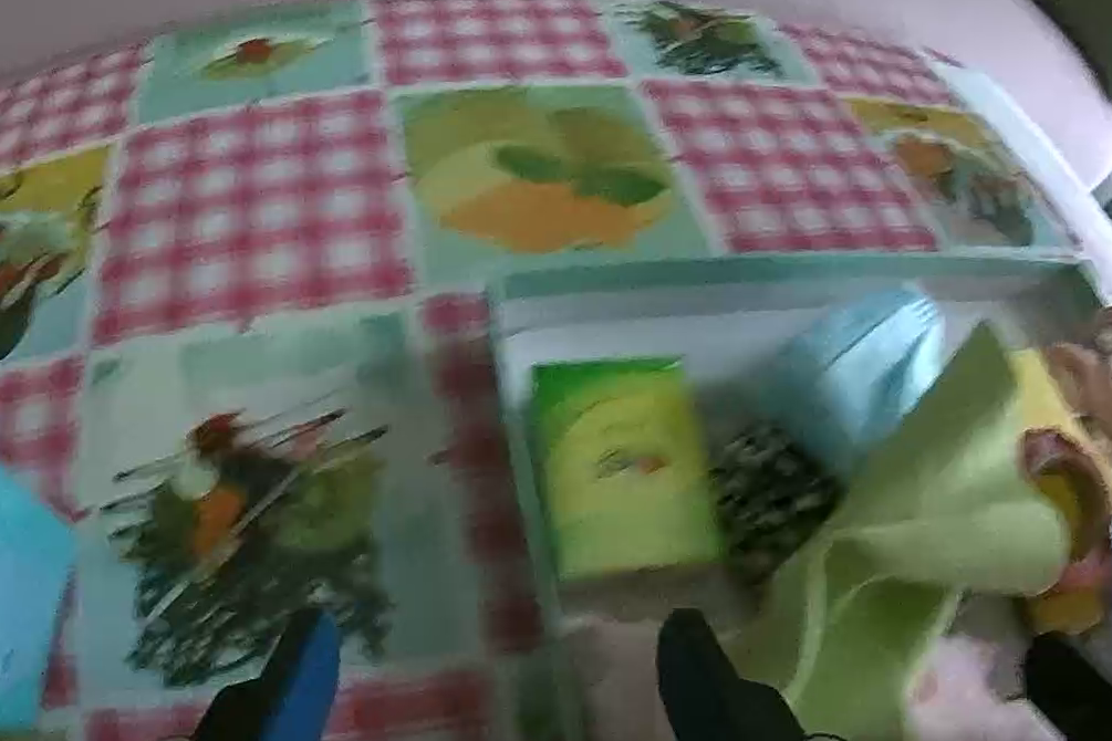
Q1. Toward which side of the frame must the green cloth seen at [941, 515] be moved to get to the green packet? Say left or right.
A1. left

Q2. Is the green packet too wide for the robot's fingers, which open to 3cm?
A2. yes

